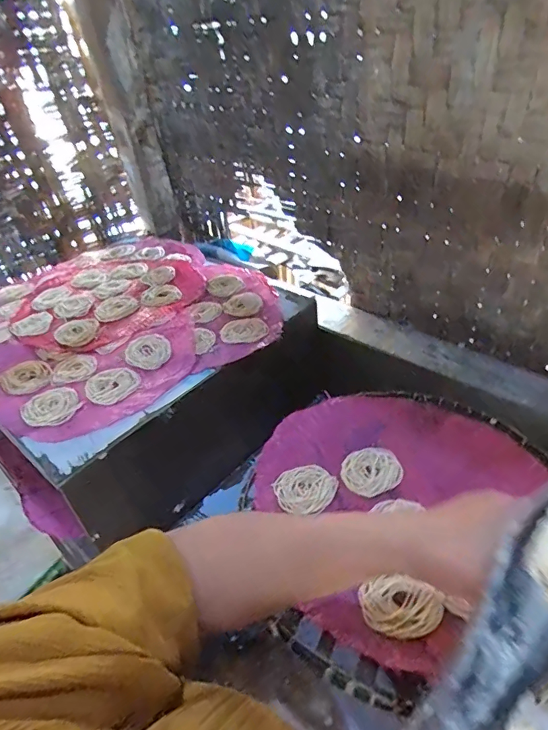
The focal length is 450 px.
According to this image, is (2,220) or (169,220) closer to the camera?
(2,220)

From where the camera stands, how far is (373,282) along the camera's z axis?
3.314 ft

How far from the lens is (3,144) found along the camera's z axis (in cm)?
109.7

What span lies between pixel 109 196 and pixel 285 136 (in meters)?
0.612

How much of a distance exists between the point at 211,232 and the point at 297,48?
0.638 m

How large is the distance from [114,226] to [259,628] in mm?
1170

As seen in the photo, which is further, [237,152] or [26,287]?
[237,152]

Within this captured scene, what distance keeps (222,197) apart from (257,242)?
0.169m

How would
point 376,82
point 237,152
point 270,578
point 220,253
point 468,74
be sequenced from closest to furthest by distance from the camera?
point 270,578, point 468,74, point 376,82, point 237,152, point 220,253

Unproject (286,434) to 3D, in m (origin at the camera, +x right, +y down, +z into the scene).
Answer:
(0.018, 0.095, 0.616)

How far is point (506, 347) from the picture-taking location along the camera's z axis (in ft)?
2.853

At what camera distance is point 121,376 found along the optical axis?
2.290 feet

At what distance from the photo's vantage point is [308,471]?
0.570 metres

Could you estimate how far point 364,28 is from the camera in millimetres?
718

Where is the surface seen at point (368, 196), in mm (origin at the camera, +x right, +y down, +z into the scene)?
(189, -336, 898)

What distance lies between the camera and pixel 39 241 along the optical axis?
4.105ft

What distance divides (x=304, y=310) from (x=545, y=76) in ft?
1.570

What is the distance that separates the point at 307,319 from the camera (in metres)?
0.862

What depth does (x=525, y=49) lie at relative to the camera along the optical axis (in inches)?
23.13

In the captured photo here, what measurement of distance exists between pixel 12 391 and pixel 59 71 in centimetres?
85.1

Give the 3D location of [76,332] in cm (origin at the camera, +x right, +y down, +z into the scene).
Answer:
(-34.7, -5.8, 79.4)

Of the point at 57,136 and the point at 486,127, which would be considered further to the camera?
the point at 57,136

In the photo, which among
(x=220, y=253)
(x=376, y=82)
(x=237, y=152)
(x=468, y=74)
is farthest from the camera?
(x=220, y=253)
